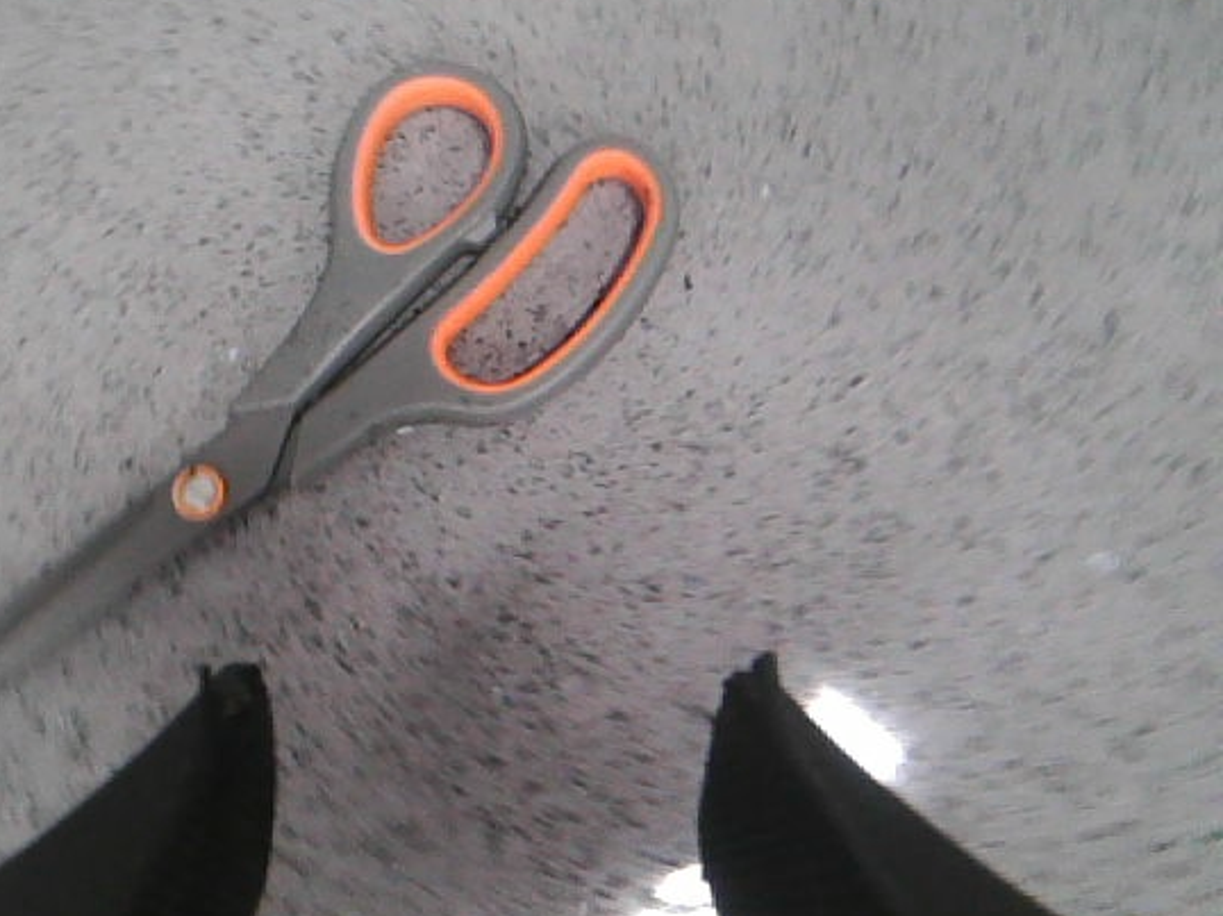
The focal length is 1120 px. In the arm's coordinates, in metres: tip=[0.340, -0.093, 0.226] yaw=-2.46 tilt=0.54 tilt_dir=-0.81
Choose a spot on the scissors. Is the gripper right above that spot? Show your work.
Scissors: at (362, 367)
Spot straight below the gripper: (502, 694)
Offset right in the image ≈ -0.031 m
Offset up in the image ≈ 0.066 m
Image right, in the arm's axes = (cos(yaw), sin(yaw)) = (cos(-2.46), sin(-2.46)) = (-0.777, -0.630)
Image up, in the arm's axes = (-sin(yaw), cos(yaw)) = (0.630, -0.777)
Move = offset right × image right + offset up × image up = -0.031 × (-0.777, -0.630) + 0.066 × (0.630, -0.777) = (0.066, -0.032) m
Goal = tip + move = (0.340, -0.093) + (0.066, -0.032) = (0.406, -0.125) m
Distance to move = √(0.066² + (-0.032)²) = 0.073 m
Lined up (within 0.02 m)? 0.073 ≥ 0.02, so no
